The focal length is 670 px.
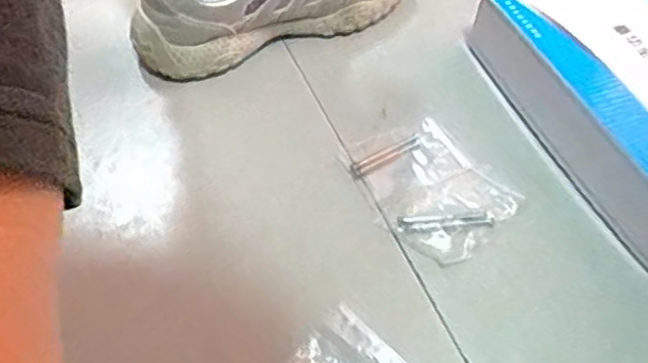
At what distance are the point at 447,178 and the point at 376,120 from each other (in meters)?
0.075

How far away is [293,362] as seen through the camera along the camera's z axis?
38.5cm

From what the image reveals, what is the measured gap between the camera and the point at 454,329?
41.5 centimetres

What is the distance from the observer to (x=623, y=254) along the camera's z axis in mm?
454

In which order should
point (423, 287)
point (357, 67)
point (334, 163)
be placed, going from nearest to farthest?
point (423, 287) < point (334, 163) < point (357, 67)

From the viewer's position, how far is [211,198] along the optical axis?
0.463 m

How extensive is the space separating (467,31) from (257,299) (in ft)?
0.957

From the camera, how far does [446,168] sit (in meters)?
0.482

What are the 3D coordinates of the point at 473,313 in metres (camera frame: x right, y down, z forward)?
(0.094, 0.083, 0.419)

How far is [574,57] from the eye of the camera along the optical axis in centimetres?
48.6

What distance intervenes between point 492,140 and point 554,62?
0.080 m

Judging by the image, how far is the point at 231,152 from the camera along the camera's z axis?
48.5 centimetres

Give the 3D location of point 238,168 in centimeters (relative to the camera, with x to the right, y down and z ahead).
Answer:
(-6.1, -1.0, 47.9)

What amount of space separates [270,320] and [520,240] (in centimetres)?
17.8

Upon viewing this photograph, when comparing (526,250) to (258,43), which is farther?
(258,43)

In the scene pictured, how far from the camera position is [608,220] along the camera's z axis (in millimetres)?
464

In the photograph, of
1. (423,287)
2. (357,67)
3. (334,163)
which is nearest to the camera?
(423,287)

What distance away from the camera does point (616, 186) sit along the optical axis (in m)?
0.449

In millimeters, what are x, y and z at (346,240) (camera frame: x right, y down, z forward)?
(16, 40, 450)

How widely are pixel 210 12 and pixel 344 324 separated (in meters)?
0.245

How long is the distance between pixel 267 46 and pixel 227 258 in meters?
0.193

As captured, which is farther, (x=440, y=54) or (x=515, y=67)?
(x=440, y=54)
